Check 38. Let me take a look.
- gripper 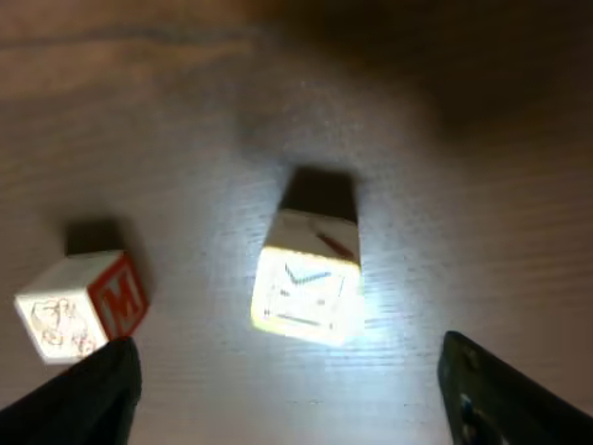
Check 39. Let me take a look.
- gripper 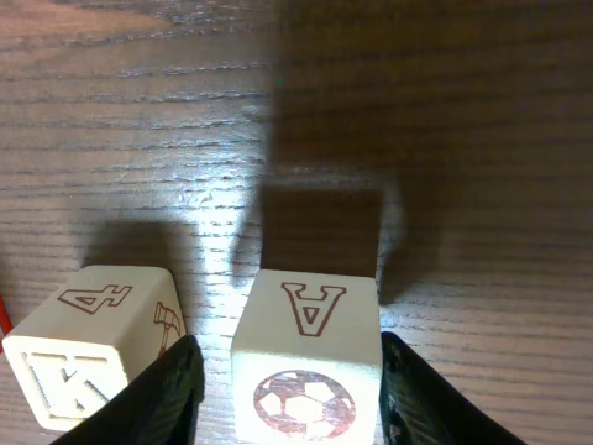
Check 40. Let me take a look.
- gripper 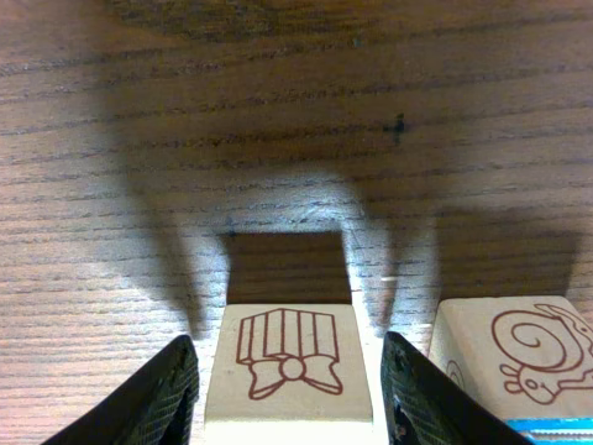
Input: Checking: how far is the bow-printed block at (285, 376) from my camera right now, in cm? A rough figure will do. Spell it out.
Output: Eight centimetres.
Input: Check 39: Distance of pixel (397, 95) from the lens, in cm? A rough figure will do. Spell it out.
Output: Eight centimetres.
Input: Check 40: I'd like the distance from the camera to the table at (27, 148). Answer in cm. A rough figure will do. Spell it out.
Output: Seven centimetres.
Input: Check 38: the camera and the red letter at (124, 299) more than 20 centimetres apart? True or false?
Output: False.
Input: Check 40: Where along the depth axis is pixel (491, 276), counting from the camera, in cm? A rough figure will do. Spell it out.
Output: Nine centimetres.
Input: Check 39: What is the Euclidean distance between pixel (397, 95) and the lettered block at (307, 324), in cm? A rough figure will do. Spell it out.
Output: Five centimetres.
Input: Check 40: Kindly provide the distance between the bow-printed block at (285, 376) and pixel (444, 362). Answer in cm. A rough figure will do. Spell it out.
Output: Four centimetres.
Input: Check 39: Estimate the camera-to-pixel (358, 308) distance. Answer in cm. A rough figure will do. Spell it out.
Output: Nine centimetres.
